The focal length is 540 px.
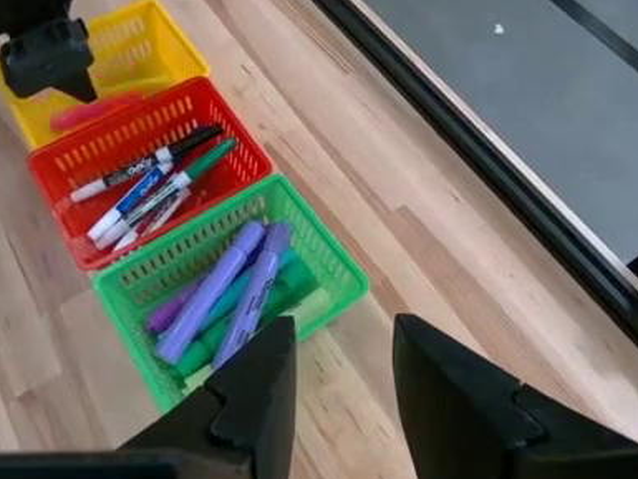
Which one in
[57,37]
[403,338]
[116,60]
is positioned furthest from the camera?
[116,60]

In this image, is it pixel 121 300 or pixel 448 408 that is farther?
pixel 121 300

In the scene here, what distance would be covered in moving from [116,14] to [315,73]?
186mm

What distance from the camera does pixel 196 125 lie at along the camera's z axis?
0.454m

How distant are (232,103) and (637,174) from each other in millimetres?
1433

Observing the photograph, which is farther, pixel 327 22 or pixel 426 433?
pixel 327 22

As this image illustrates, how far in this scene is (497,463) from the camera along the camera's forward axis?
0.062m

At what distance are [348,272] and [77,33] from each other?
0.235 m

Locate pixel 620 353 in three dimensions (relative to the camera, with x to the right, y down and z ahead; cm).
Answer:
(21.9, 8.3, 39.7)

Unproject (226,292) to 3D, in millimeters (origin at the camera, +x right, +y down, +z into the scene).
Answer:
(-66, 38, 379)

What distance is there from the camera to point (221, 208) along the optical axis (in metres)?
0.376

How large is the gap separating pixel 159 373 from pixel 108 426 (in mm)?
64

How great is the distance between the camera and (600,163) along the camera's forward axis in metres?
1.558

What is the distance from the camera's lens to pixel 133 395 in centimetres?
36.8

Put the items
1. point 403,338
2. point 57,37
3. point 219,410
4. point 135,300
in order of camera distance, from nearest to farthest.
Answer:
point 219,410
point 403,338
point 57,37
point 135,300

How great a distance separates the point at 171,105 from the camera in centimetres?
43.0

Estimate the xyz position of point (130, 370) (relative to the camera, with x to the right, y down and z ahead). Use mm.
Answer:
(-135, 94, 376)

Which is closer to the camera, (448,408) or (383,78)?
(448,408)

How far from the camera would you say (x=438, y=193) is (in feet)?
1.501

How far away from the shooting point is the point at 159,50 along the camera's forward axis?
498 millimetres

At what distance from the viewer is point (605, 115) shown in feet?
5.398

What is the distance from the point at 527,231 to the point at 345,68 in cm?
22.8

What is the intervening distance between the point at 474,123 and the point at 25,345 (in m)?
0.408
